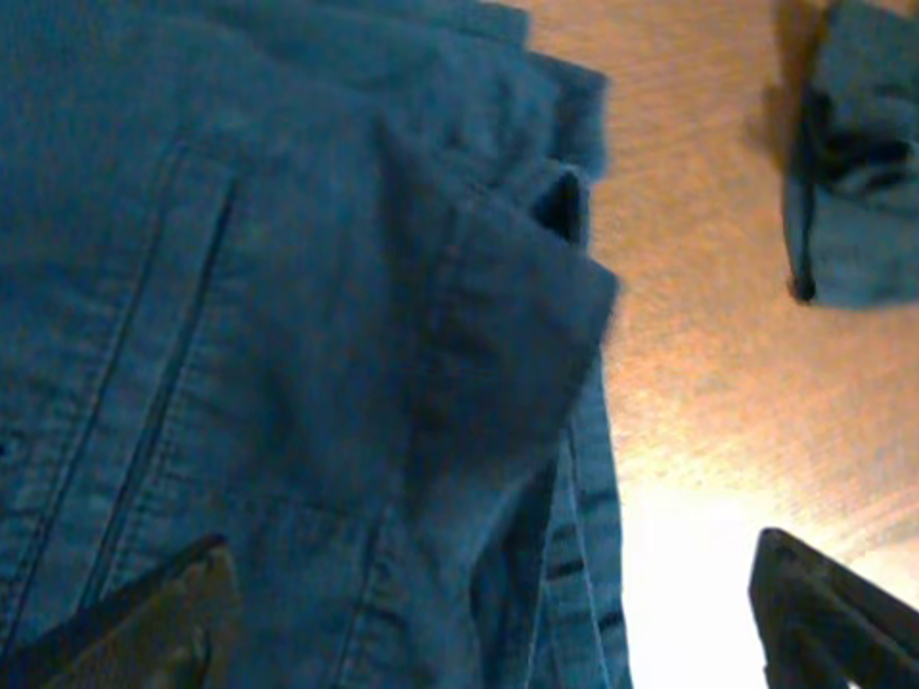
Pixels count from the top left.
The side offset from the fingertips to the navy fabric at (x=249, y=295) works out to 2.9 inches to the left.
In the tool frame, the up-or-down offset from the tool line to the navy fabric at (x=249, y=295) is 0.2 inches up.
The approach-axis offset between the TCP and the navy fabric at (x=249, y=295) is 4.0 inches.
